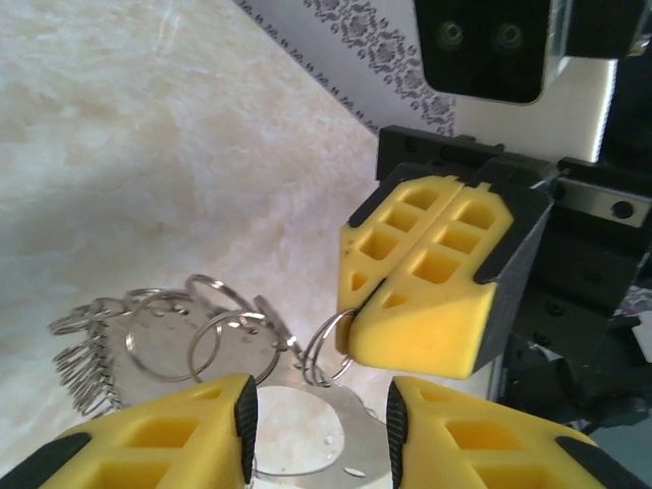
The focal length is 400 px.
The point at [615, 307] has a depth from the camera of 5.2 inches.
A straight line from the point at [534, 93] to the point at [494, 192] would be 1.3 inches long.
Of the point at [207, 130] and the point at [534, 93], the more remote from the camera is the point at [207, 130].
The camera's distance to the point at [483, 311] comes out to 4.0 inches.
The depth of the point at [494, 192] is 4.9 inches.
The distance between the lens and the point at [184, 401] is 3.0 inches.
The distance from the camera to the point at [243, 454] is 3.2 inches.
